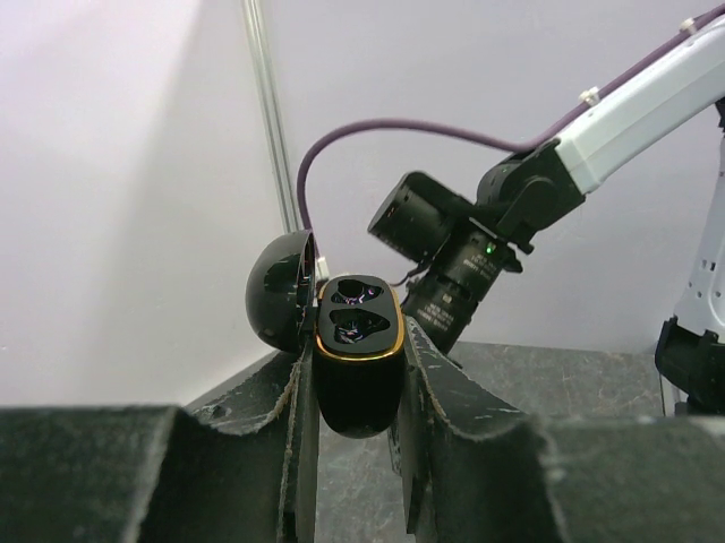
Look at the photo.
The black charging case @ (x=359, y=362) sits 11.1 cm from the camera.
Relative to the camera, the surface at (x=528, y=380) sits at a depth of 68.3 cm.
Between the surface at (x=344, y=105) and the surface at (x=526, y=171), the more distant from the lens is the surface at (x=344, y=105).
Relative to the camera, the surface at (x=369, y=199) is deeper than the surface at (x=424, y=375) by 82.7 cm.
